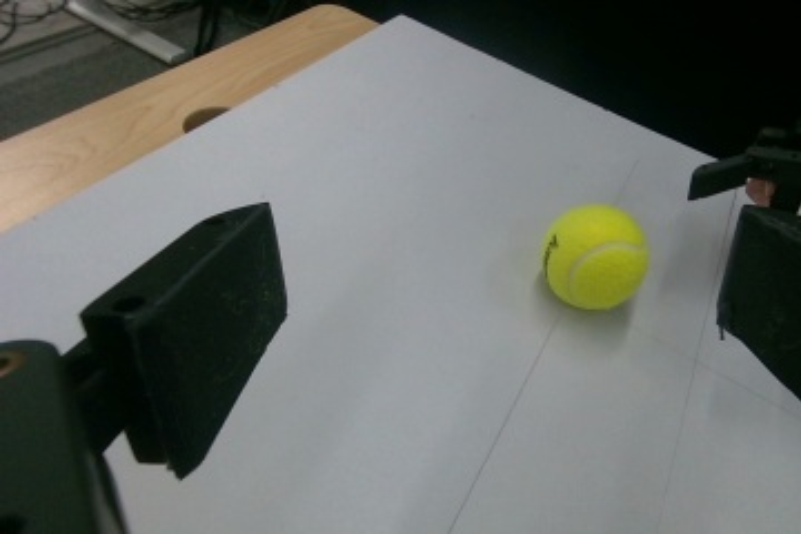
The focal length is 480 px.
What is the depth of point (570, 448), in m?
0.262
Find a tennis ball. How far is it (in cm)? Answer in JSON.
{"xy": [595, 239], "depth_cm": 28.3}
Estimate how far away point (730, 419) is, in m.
0.294
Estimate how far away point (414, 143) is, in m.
0.404
